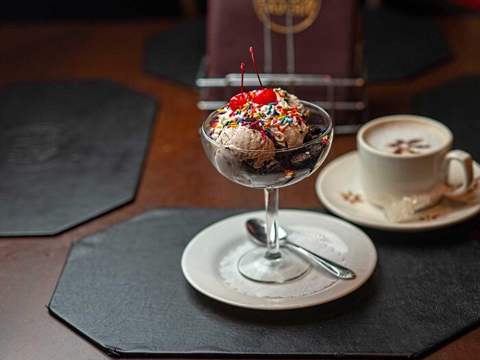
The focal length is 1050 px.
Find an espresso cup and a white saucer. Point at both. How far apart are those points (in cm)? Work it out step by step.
Espresso cup: pixel (409, 158), depth ≈ 95.7 cm
White saucer: pixel (289, 219), depth ≈ 97.9 cm
Gap in the image plane ≈ 12.2 cm
Depth gap = 97.9 - 95.7 = 2.2 cm
Total distance = √(gap in the image plane² + depth gap²) = √(12.2² + 2.2²) = 12.4 cm
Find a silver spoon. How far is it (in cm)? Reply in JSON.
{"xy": [321, 261], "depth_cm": 89.9}
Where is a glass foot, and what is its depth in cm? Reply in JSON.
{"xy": [272, 266], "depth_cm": 91.3}
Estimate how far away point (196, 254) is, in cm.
92.5
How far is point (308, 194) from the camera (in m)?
1.04
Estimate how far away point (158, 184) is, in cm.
108.0
